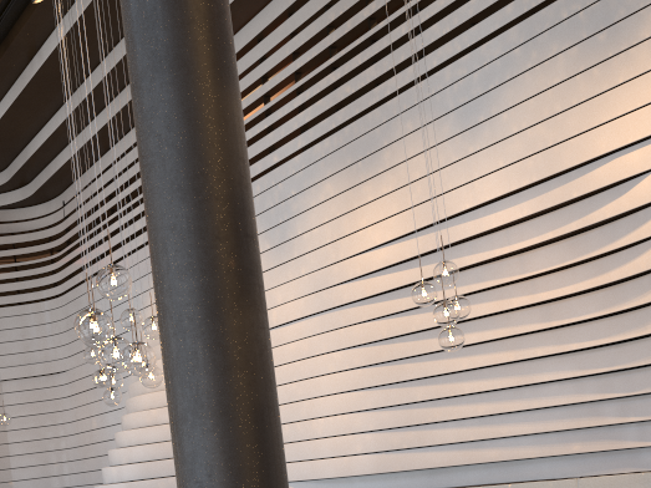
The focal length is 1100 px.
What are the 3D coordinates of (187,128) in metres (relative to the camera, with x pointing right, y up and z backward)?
(-0.46, 0.37, -3.67)

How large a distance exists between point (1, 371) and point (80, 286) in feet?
6.37

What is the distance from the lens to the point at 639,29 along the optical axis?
259 inches

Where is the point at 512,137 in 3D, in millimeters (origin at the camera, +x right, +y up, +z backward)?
(1229, 688, -7473)

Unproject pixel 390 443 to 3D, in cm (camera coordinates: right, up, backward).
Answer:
(54, -164, -893)

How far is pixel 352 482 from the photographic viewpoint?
30.8 ft

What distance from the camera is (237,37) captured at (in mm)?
10855

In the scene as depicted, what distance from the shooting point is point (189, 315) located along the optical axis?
11.7 feet

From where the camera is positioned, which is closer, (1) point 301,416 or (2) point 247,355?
(2) point 247,355

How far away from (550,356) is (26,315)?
31.6 feet

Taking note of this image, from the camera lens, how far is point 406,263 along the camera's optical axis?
28.1ft

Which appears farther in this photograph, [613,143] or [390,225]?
[390,225]

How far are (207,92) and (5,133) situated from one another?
35.8 feet

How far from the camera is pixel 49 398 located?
50.1 ft

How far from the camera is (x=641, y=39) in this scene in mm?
6568

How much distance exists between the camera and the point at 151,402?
11375 mm

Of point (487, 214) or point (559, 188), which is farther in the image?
point (487, 214)

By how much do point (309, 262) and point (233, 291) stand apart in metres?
6.06

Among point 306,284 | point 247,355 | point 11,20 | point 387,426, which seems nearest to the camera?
point 247,355

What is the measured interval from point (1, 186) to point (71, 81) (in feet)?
11.9

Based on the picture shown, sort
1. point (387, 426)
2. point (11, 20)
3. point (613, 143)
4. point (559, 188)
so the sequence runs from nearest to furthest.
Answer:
point (613, 143) → point (559, 188) → point (387, 426) → point (11, 20)

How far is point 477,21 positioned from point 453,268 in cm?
189

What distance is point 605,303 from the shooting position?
7.27 meters
